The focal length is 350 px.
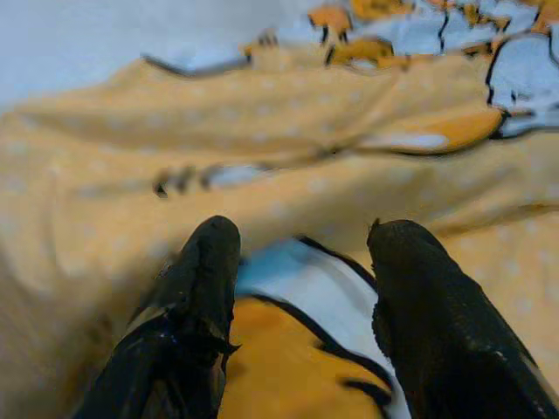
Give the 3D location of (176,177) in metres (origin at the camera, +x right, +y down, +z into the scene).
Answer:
(-0.074, -0.020, 0.245)

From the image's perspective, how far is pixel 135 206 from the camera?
8.79 inches

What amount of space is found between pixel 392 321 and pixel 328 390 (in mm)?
101

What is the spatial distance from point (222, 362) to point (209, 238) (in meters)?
0.030

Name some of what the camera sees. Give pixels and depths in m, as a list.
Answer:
- hanging blanket [297, 174]: 0.213 m

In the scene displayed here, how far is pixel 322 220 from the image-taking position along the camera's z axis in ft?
0.669

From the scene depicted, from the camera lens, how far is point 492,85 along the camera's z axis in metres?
0.349

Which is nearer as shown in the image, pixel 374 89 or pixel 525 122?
pixel 525 122

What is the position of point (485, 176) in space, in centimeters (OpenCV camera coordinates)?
(12.8, -1.8, 22.2)

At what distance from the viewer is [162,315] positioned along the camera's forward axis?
0.063 m

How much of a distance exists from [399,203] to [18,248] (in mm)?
230

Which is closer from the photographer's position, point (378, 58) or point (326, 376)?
point (326, 376)

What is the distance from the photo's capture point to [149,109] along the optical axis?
0.267 m

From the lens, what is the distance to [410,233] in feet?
0.292

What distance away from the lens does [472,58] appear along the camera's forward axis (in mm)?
378

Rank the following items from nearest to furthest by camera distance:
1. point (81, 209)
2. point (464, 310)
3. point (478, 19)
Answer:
point (464, 310), point (81, 209), point (478, 19)

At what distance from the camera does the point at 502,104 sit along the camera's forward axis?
331mm

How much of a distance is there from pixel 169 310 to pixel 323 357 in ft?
0.442
